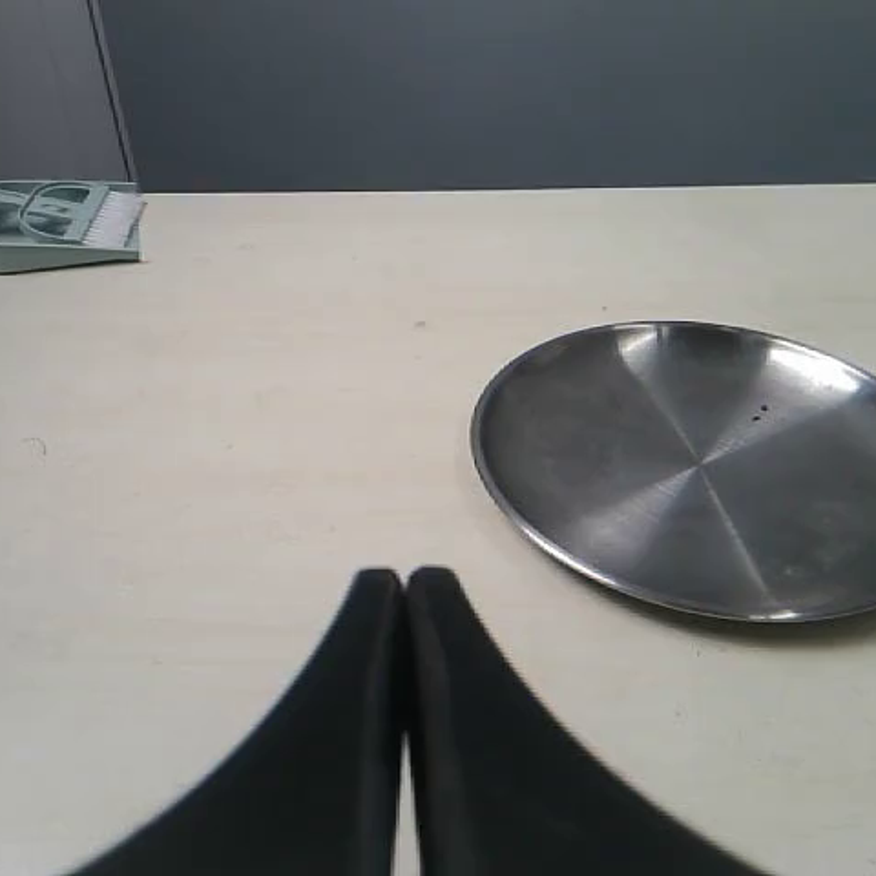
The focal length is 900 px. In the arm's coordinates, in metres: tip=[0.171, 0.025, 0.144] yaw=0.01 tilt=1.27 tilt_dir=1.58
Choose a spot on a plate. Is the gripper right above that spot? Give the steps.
Plate: at (718, 466)
Spot straight below the gripper: below the image
Gap right in the image ≈ 0.138 m
Gap up in the image ≈ 0.216 m
Image right, in the arm's axes = (cos(yaw), sin(yaw)) = (cos(0.01), sin(0.01)) = (1.000, 0.010)
Image up, in the arm's axes = (-sin(yaw), cos(yaw)) = (-0.010, 1.000)
Move = gap right × image right + gap up × image up = 0.138 × (1.000, 0.010) + 0.216 × (-0.010, 1.000) = (0.136, 0.217) m
Goal = tip + move = (0.171, 0.025) + (0.136, 0.217) = (0.307, 0.242) m
Length of the move = √(0.136² + 0.217²) = 0.256 m
Lined up (within 0.02 m)? 0.256 ≥ 0.02, so no
